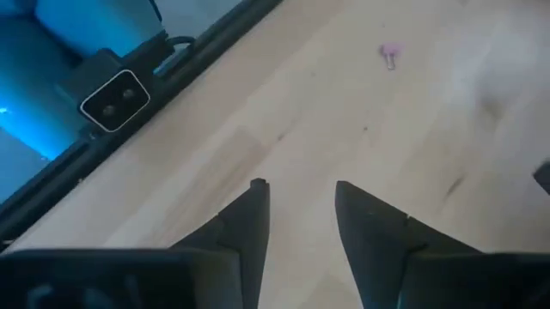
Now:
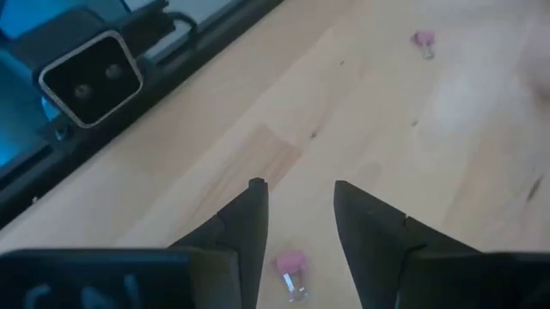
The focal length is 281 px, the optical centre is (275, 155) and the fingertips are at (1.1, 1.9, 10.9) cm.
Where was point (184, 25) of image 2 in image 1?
[182, 45]
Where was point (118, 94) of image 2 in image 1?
[132, 108]
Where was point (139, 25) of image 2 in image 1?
[146, 55]
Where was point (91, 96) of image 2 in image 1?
[114, 111]
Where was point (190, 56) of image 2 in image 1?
[188, 69]
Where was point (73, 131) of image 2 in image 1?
[102, 134]
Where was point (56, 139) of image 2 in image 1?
[91, 139]
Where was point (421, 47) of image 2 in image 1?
[386, 58]
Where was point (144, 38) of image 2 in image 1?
[150, 64]
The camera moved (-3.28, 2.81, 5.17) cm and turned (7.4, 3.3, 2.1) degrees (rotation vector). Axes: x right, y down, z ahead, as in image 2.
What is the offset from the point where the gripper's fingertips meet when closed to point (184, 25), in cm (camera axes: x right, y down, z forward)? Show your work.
Same point in image 1: (182, 45)
Lens distortion: small
Corrected for the turn = (182, 45) rotated by (-7.4, -3.3, -2.1) degrees = (165, 87)
Disparity in y = 87 - 25 = 62 px
Pixels from centre = 87 - 155 = -68 px
Depth = (focal length * move down - pixels from centre * move ahead) / disparity = (281 * 2.81 - (-68) * 5.17) / 62 = (789.61 - (-351.56)) / 62 = 1141.17 / 62 = 18.4 cm
Right of the camera = (x - centre x) * depth / focal length = (184 - 275) * 18.4 / 281 = -6.0 cm
Down from the camera = (y - centre y) * depth / focal length = (25 - 155) * 18.4 / 281 = -8.5 cm
From the fingertips = (right, down, depth) - fingertips = (-6.0, -8.5, 18.4) - (1.1, 1.9, 10.9) = (-7.1, -10.4, 7.5) cm
If I closed now, would that point be between the fingertips? no
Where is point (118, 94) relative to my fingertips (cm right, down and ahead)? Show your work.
Same point in image 1: (132, 108)
Lens distortion: small
Corrected for the turn = (132, 108) rotated by (-7.4, -3.3, -2.1) degrees = (112, 149)
Disparity in y = 149 - 94 = 55 px
Pixels from centre = 149 - 155 = -6 px
Depth = (focal length * move down - pixels from centre * move ahead) / disparity = (281 * 2.81 - (-6) * 5.17) / 55 = (789.61 - (-31.02)) / 55 = 820.63 / 55 = 14.9 cm
Right of the camera = (x - centre x) * depth / focal length = (118 - 275) * 14.9 / 281 = -8.3 cm
Down from the camera = (y - centre y) * depth / focal length = (94 - 155) * 14.9 / 281 = -3.2 cm
From the fingertips = (right, down, depth) - fingertips = (-8.3, -3.2, 14.9) - (1.1, 1.9, 10.9) = (-9.4, -5.1, 4.0) cm
If I closed now, would that point be between the fingertips? no
